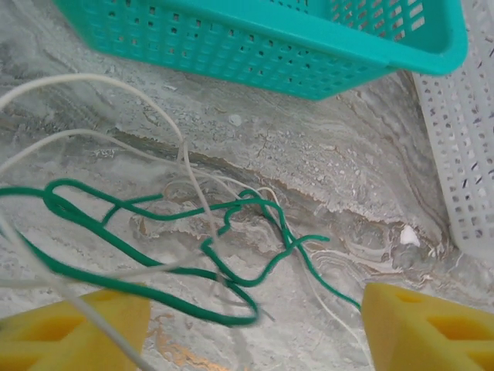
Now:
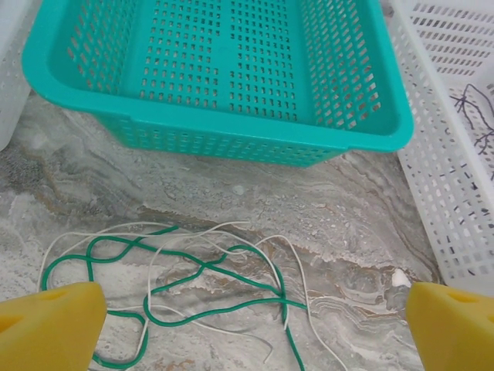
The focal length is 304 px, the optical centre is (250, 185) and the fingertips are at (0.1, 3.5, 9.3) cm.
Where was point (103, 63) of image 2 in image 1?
out of view
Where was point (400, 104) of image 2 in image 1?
[452, 16]
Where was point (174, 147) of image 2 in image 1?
[157, 55]
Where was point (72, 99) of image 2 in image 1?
out of view
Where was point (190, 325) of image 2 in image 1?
[169, 274]
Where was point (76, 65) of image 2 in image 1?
out of view
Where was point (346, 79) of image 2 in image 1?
out of view
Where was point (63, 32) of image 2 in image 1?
out of view
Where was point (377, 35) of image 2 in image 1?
out of view
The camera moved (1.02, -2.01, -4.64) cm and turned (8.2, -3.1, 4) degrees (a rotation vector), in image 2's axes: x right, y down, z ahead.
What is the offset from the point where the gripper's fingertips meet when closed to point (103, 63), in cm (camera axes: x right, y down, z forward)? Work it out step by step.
Match in image 1: out of view, so can't triangulate
Estimated depth ~ 25.0 cm
Right of the camera ~ -12.2 cm
Down from the camera ~ -10.2 cm
From the fingertips = (right, down, depth) - fingertips = (-12.2, -10.2, 25.0) - (0.1, 3.5, 9.3) = (-12.3, -13.7, 15.7) cm
Between the fingers? no
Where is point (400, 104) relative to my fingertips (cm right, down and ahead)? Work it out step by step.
Match in image 1: (452, 16)
Lens distortion: small
With the camera's turn undone = (452, 16) rotated by (-8.2, 3.1, -4) degrees = (451, 51)
Parallax in y = 51 - 104 = -53 px
Pixels from centre = 51 - 185 = -134 px
Depth = (focal length * move down - pixels from centre * move ahead) / parallax = (304 * (-2.01) - (-134) * (-4.64)) / (-53) = (-611.04 - 621.76) / (-53) = -1232.8 / (-53) = 23.3 cm
Right of the camera = (x - centre x) * depth / focal length = (400 - 250) * 23.3 / 304 = 11.5 cm
Down from the camera = (y - centre y) * depth / focal length = (104 - 185) * 23.3 / 304 = -6.2 cm
From the fingertips = (right, down, depth) - fingertips = (11.5, -6.2, 23.3) - (0.1, 3.5, 9.3) = (11.4, -9.7, 14.0) cm
Between the fingers? no
